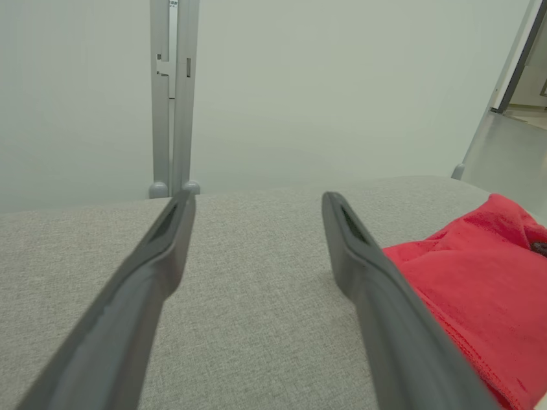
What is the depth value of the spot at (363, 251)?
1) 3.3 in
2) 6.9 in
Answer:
1
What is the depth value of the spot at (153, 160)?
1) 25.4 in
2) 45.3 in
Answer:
1
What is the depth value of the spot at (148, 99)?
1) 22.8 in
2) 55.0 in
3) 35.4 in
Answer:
1
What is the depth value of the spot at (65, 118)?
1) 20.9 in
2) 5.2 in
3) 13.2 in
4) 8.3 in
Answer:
1
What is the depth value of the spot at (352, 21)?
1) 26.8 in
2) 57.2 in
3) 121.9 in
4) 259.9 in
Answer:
1
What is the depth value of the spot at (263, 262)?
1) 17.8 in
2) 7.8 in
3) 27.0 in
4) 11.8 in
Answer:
4
